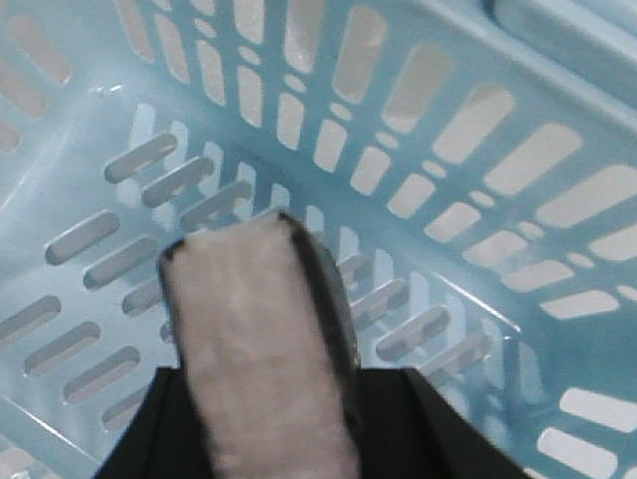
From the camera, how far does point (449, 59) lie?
17.0 cm

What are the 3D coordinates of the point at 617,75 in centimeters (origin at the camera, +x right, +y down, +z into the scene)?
(6.4, -3.5, 14.6)

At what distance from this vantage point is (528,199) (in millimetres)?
211

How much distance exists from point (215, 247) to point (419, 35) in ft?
0.312

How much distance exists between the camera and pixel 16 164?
292 mm

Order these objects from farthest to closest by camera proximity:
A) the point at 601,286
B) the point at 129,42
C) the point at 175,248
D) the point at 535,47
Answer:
the point at 129,42 → the point at 601,286 → the point at 535,47 → the point at 175,248

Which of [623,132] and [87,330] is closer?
[623,132]

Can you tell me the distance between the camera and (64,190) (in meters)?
0.305

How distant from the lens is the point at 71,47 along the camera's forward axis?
0.274 meters

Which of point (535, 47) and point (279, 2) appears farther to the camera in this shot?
point (279, 2)

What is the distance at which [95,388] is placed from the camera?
29.3 centimetres

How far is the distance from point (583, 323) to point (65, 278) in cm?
22.5

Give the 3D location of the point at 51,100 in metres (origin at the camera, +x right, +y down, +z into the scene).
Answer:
(-0.120, -0.062, 0.289)

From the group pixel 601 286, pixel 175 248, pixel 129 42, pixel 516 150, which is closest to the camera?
pixel 175 248

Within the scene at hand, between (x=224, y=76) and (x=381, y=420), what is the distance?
192 millimetres

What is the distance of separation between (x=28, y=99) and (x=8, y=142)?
2.1 centimetres

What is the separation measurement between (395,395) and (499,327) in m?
0.216

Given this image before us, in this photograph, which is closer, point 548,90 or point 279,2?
point 548,90

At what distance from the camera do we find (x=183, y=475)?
3.42 inches

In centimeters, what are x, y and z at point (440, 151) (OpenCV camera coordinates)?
(3.9, -2.8, 21.6)

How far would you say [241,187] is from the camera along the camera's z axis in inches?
12.30

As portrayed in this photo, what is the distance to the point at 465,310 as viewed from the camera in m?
0.311

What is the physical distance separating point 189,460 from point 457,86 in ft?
0.414
